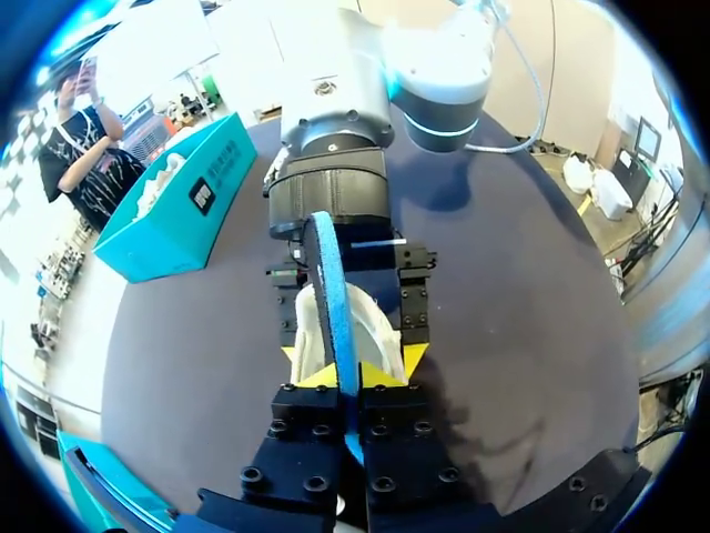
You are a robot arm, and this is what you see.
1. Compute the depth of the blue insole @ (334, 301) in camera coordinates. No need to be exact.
3 inches.
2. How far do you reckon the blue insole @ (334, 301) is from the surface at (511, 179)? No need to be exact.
16 inches.
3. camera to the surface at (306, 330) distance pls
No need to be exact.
6 inches.
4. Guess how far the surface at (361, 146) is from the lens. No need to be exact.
6 inches.
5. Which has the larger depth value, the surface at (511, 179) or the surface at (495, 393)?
The surface at (511, 179).
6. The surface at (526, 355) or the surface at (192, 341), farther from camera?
The surface at (192, 341).
